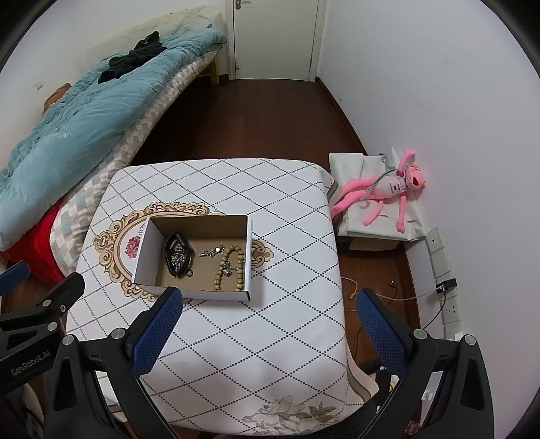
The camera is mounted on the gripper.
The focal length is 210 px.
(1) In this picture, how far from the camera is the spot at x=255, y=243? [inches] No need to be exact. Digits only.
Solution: 15
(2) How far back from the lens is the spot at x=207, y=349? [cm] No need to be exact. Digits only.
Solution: 28
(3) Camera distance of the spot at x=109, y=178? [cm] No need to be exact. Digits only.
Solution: 47
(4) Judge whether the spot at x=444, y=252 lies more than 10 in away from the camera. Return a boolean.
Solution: True
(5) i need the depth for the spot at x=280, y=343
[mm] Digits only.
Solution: 287
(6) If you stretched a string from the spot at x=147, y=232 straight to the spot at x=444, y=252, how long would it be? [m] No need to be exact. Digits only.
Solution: 0.83
